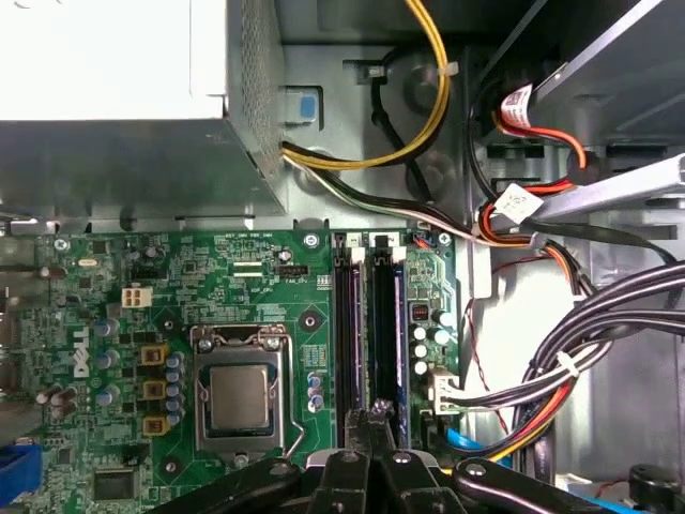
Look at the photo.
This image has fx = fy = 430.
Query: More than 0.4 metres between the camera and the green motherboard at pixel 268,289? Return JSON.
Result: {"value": false}
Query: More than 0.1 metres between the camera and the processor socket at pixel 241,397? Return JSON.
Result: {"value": true}
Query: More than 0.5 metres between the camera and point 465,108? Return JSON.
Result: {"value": false}
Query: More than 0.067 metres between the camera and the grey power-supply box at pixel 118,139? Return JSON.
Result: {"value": true}
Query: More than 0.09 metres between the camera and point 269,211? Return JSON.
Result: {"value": true}
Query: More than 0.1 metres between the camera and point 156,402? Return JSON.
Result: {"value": true}
